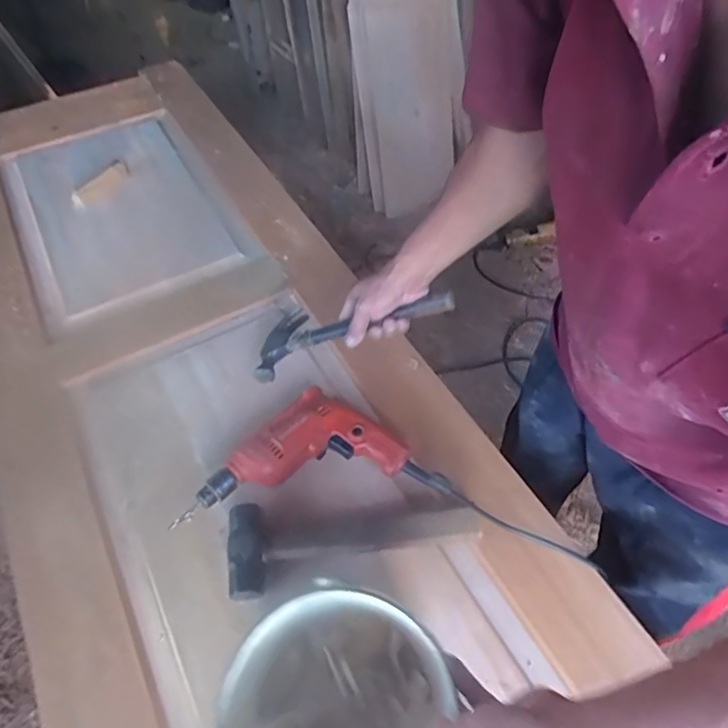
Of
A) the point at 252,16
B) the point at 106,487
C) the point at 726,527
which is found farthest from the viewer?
the point at 252,16

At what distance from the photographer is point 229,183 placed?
3.689 feet

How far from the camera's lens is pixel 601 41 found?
24.4cm

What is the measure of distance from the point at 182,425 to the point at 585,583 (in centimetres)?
58.3

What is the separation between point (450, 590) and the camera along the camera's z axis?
0.635 meters

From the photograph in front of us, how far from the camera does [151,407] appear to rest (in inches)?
31.75

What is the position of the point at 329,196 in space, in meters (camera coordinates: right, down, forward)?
(-0.123, -0.602, 1.897)

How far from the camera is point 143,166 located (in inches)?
44.77

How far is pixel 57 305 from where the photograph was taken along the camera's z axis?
0.887 m

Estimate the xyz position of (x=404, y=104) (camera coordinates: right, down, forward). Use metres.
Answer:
(0.131, -0.835, 1.700)

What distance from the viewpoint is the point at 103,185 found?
1.075 m

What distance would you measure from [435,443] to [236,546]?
31.5 cm

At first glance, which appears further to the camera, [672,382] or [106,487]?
[106,487]

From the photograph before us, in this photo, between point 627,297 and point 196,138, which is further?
point 196,138

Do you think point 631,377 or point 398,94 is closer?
point 631,377

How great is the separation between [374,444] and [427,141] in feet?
4.543

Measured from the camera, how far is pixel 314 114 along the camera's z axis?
1888mm

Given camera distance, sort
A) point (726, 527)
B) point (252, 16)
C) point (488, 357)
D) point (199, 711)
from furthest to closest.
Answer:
point (252, 16), point (488, 357), point (199, 711), point (726, 527)

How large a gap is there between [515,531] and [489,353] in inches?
36.13

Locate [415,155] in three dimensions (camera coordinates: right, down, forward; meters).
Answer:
(0.173, -0.703, 1.780)

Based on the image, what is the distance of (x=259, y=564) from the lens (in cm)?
62.9

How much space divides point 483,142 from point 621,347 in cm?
26.9

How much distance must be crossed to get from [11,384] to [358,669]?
0.641 meters
